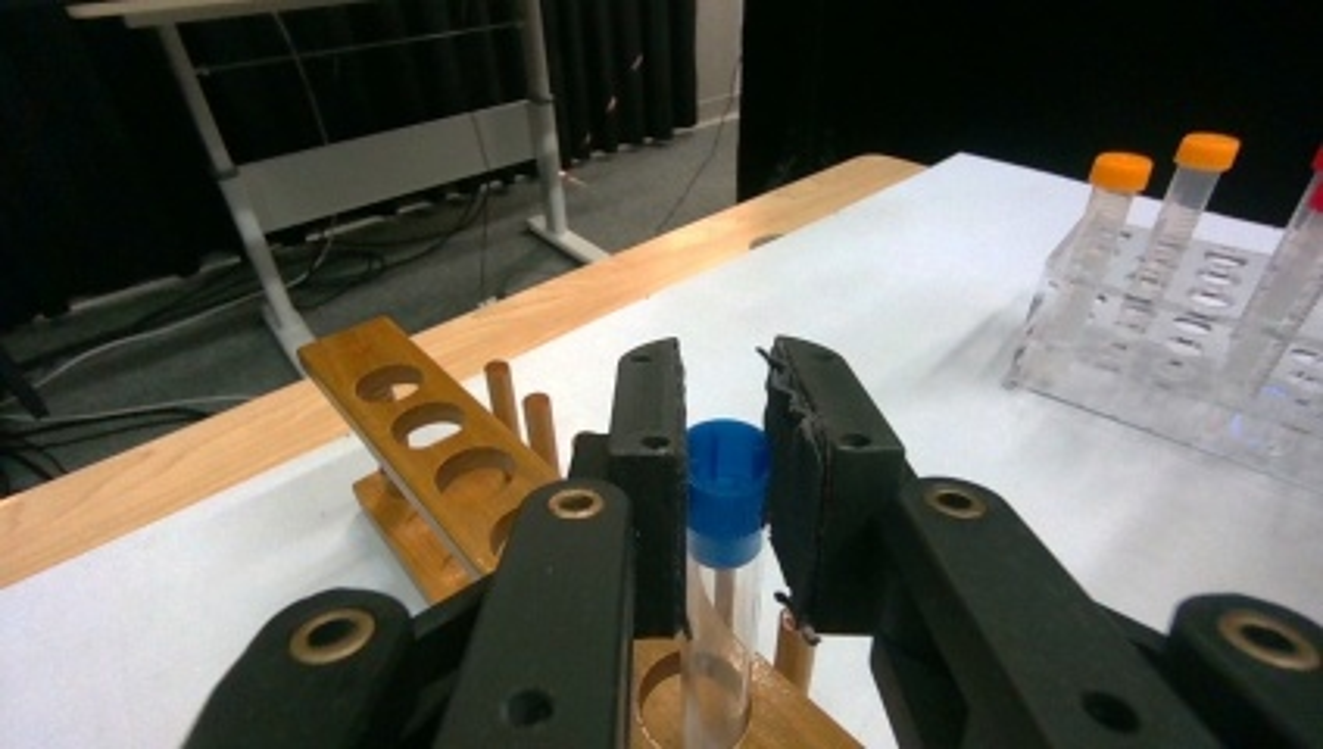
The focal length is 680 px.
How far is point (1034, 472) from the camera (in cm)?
30.6
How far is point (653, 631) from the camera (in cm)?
8.3
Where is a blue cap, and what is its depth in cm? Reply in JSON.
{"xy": [728, 444], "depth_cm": 9.4}
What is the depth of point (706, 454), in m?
0.094
